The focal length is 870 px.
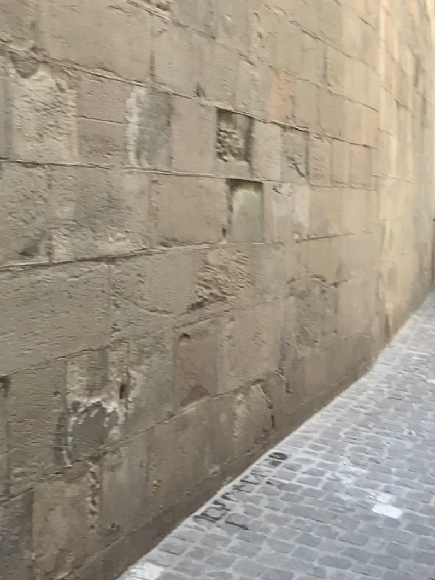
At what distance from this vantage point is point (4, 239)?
7.88 feet

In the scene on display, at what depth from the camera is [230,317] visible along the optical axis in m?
3.97

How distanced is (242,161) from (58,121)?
157 cm

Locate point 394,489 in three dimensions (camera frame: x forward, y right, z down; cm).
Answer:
(395, 78, 87)

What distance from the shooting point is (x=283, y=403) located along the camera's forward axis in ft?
15.4

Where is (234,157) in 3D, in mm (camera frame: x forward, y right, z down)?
(3955, 78, -604)

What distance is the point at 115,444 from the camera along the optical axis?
3.04m

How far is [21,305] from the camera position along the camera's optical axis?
2490mm

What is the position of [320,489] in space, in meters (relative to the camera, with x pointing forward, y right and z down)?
(3.90, 0.45, 0.86)

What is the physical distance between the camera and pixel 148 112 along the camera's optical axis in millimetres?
3141

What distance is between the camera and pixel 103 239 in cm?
289

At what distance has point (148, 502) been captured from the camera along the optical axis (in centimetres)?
332

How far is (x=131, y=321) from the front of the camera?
3.11m
